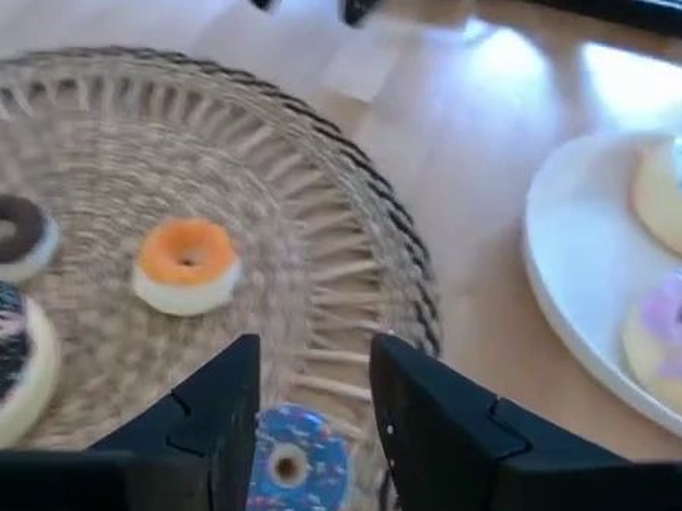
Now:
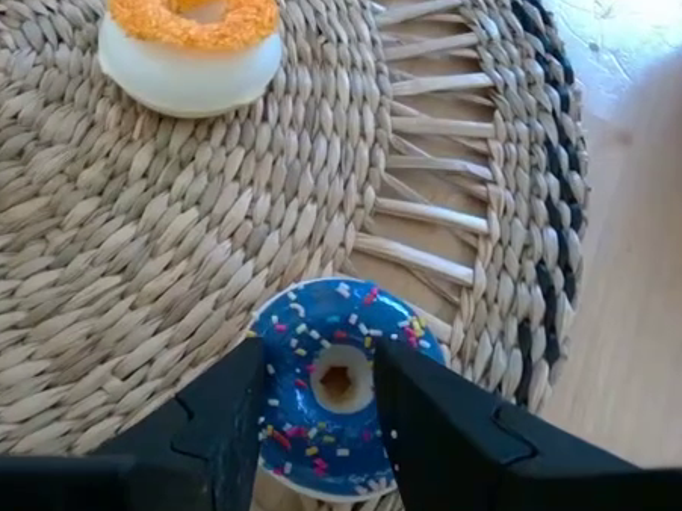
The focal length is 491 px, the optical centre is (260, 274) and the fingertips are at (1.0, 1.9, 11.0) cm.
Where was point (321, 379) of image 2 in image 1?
[276, 467]
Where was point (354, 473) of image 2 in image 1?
out of view
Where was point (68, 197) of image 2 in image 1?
[120, 372]
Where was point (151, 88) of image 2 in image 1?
[166, 303]
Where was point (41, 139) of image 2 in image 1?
[103, 338]
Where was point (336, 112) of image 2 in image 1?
[280, 298]
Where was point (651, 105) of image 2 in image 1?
[483, 267]
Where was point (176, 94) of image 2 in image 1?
[179, 305]
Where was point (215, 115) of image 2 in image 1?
[203, 312]
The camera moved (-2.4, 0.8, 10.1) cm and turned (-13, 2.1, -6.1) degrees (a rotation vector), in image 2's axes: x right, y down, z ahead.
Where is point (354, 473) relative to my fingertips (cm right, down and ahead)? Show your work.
Same point in image 1: out of view, so can't triangulate
Depth ≈ 10.9 cm
Right of the camera = (x - centre x) · depth / focal length = (354 - 260) · 10.9 / 491 = 2.1 cm
Down from the camera = (y - centre y) · depth / focal length = (473 - 274) · 10.9 / 491 = 4.4 cm
Offset = (right, down, depth) - fingertips = (2.1, 4.4, 10.9) - (1.0, 1.9, 11.0) = (1.1, 2.5, -0.1) cm
Between the fingers? no
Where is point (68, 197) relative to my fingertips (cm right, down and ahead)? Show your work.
Same point in image 1: (120, 372)
Lens distortion: small
With the camera's turn undone = (120, 372) rotated by (13, -2.1, 6.1) degrees = (99, 244)
Shift in y = 244 - 197 = 47 px
Pixels from centre = 244 - 274 = -30 px
Depth = (focal length · move down - pixels from centre · move ahead) / shift = (491 · 0.8 - (-30) · 10.1) / 47 = (392.8 - (-303)) / 47 = 695.8 / 47 = 14.8 cm
Right of the camera = (x - centre x) · depth / focal length = (68 - 260) · 14.8 / 491 = -5.8 cm
Down from the camera = (y - centre y) · depth / focal length = (197 - 274) · 14.8 / 491 = -2.3 cm
Offset = (right, down, depth) - fingertips = (-5.8, -2.3, 14.8) - (1.0, 1.9, 11.0) = (-6.8, -4.2, 3.8) cm
Between the fingers? no
